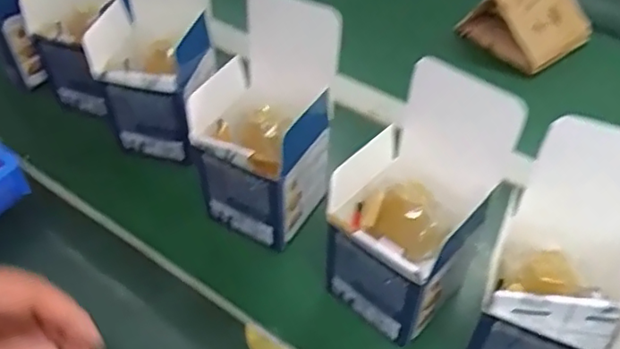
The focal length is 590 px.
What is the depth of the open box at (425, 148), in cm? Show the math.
Endpoints: (470, 75), (359, 315)
Actual span ≈ 19.0 cm
Span in the image = √((470 − 359)² + (315 − 75)²) = 264 px
Distance from the camera = focal length × actual span ÷ span in the image = 590 × 19.0 ÷ 264 = 42.5 cm
